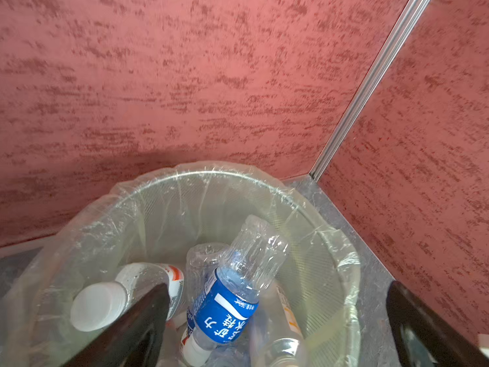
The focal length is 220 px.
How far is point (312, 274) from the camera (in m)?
0.29
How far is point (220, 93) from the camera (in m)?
0.42
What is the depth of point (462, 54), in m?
0.52
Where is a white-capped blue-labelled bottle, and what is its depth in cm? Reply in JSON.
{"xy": [252, 259], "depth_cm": 27.4}
